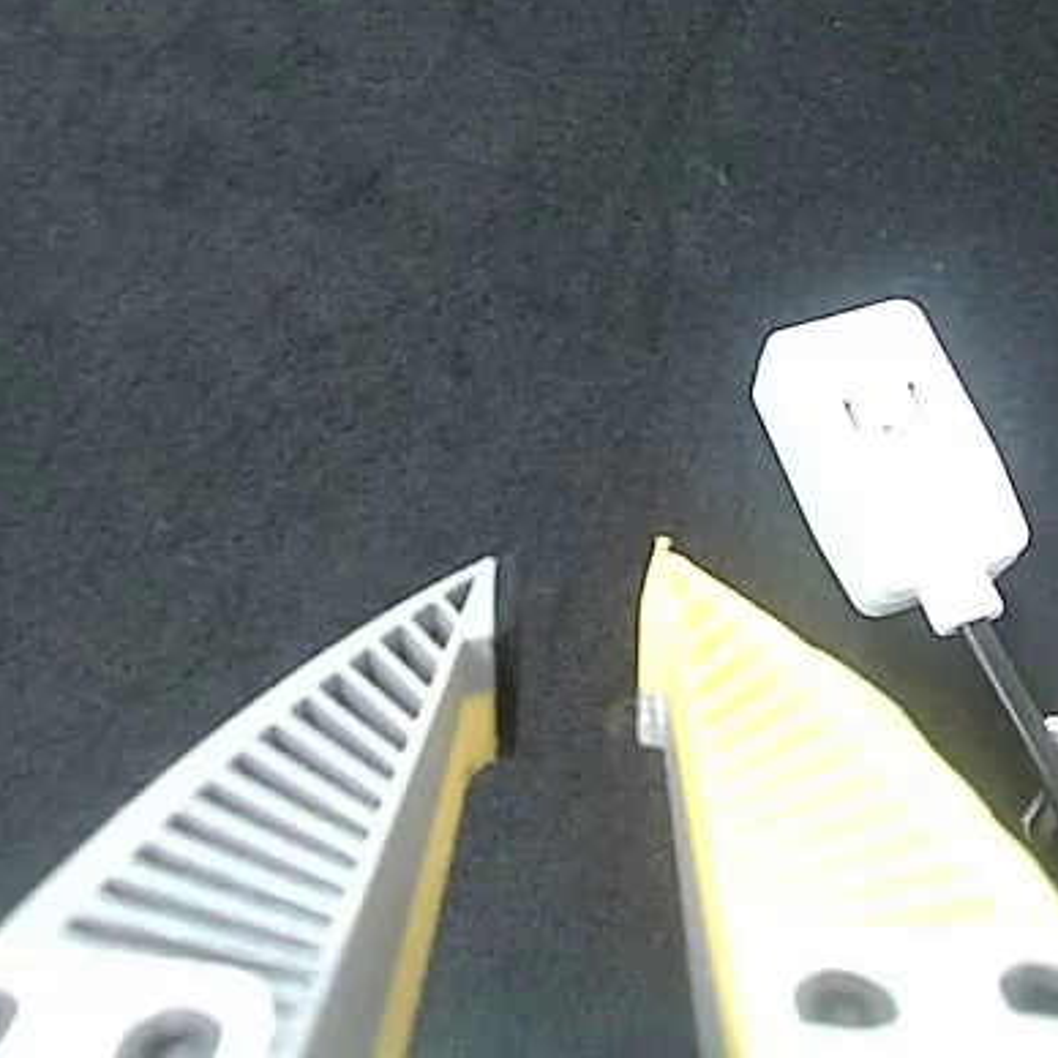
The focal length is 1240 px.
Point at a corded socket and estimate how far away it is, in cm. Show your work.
Position in the image: (884, 445)
Edge pixels: (826, 318), (964, 624)
Apparent span = sqrt((964 - 826)**2 + (624 - 318)**2) = 336 px
Physical span ~ 5.5 cm
Depth = focal length * physical span / apparent span = 1240 * 5.5 / 336 = 20.3 cm
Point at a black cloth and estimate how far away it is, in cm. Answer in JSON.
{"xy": [290, 173], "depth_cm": 25.2}
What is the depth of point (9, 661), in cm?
20.6
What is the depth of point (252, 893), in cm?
8.4
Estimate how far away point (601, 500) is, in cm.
22.0
